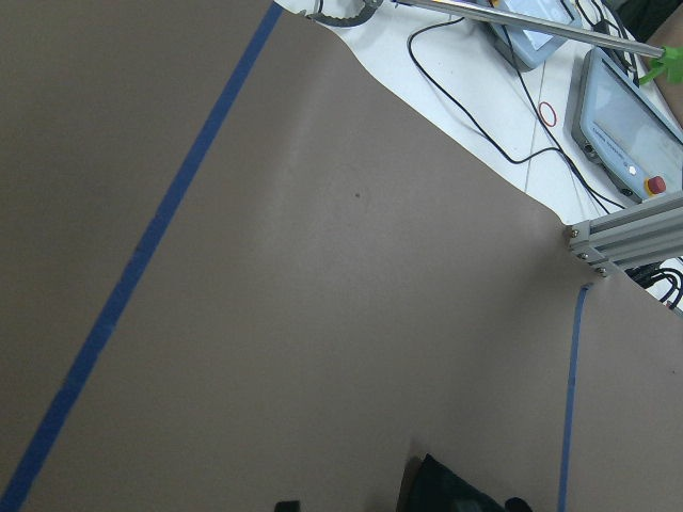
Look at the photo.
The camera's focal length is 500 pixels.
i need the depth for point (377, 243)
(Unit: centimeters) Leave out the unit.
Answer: 39.1
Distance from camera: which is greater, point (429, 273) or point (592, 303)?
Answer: point (592, 303)
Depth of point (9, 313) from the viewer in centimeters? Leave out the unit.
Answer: 25.3
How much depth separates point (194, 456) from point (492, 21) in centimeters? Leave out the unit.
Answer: 40.0
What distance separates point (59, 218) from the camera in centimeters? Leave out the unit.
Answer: 27.7
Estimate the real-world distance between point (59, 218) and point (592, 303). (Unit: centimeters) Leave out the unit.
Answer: 49.4
